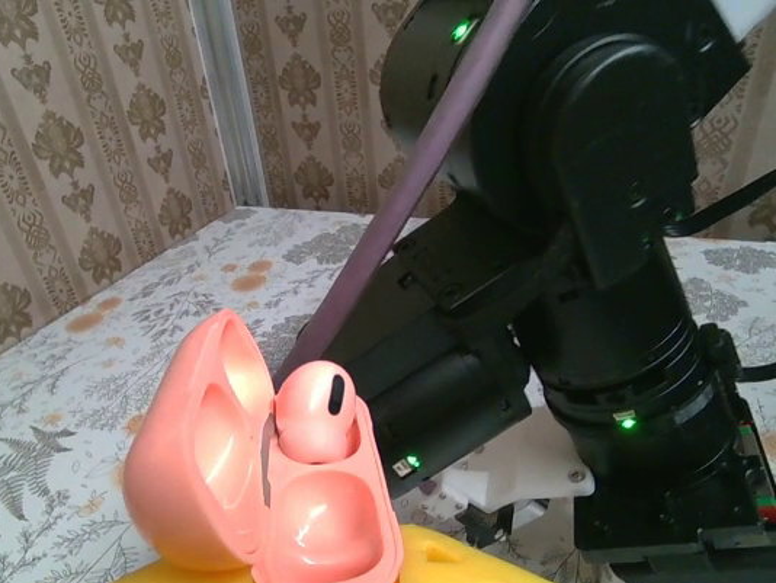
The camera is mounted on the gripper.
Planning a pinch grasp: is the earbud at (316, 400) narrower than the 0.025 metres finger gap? yes
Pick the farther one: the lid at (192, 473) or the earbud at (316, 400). the earbud
